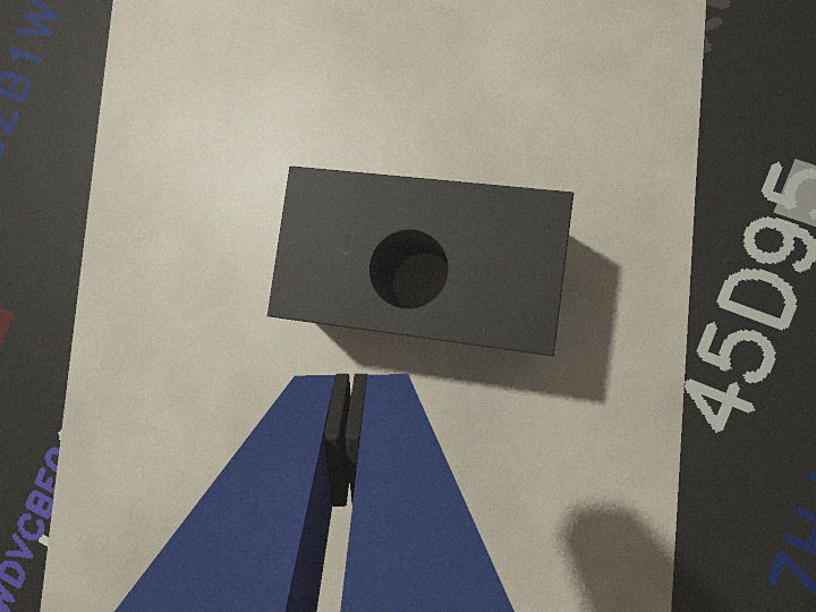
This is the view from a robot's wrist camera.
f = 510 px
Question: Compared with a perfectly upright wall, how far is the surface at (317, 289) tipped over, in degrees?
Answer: 90°

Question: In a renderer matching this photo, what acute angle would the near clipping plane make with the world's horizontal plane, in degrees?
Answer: 9°

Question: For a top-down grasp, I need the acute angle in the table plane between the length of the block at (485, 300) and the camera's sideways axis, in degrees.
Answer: 8°

